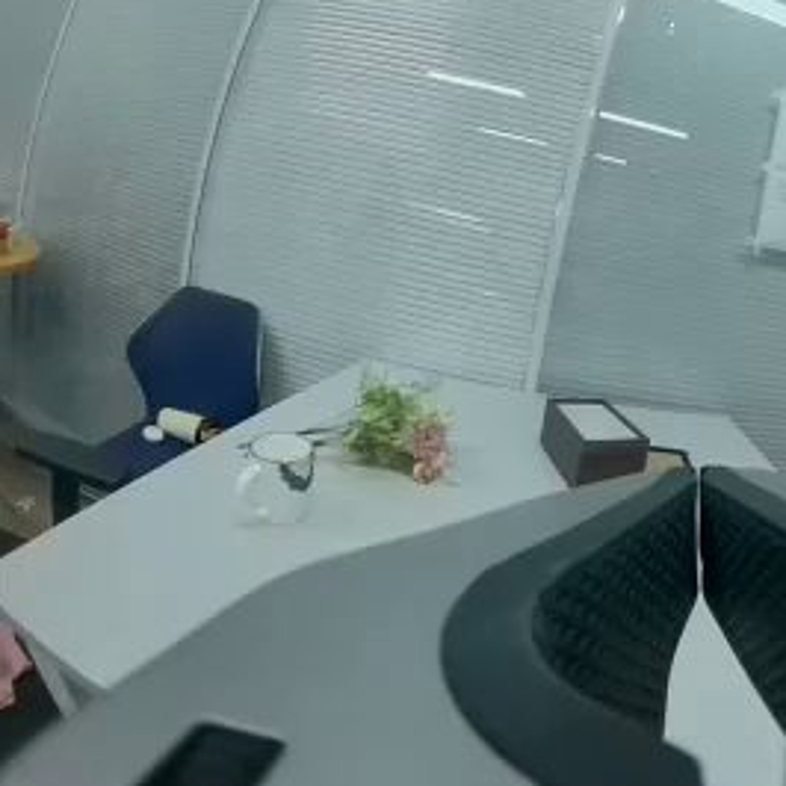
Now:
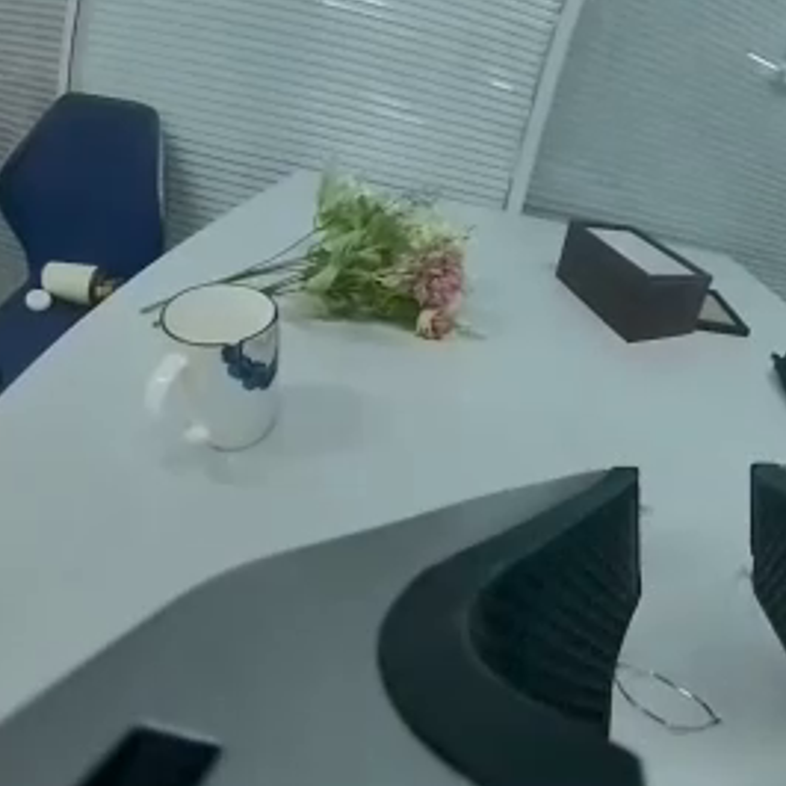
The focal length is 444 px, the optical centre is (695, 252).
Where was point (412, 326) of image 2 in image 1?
[410, 473]
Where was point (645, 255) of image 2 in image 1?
[600, 423]
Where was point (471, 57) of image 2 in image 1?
[488, 269]
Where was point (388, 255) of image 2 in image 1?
[397, 425]
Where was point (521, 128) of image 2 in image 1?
[531, 321]
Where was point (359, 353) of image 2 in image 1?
[371, 487]
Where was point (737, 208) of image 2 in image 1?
[728, 370]
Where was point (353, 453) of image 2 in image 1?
[348, 540]
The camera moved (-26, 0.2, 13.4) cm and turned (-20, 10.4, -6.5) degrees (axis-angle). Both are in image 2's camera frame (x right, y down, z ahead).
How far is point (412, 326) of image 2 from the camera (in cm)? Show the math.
Same point in image 1: (410, 473)
Lens distortion: too large to triangulate
Depth ≈ 42.3 cm
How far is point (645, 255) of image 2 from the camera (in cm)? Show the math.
Same point in image 1: (600, 423)
Lens distortion: too large to triangulate
Depth ≈ 62.8 cm
